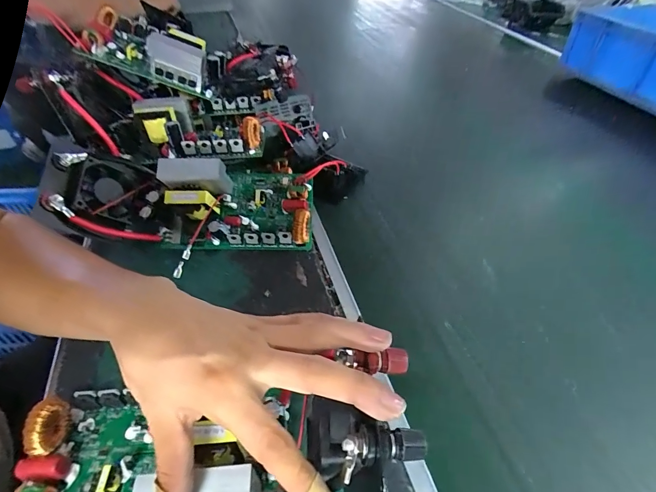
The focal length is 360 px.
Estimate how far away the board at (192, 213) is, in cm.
41.5
